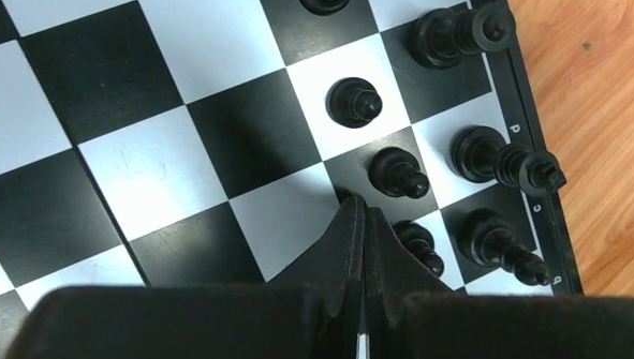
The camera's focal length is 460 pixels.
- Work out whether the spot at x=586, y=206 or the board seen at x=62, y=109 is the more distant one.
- The spot at x=586, y=206
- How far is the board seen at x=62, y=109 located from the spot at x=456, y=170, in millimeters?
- 121 mm
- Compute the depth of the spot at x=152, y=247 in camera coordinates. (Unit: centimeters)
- 14.7 cm
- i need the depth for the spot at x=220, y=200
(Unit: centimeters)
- 14.7 cm
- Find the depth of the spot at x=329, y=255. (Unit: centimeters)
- 9.8 cm
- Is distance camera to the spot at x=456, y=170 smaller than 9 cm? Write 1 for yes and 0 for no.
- 0
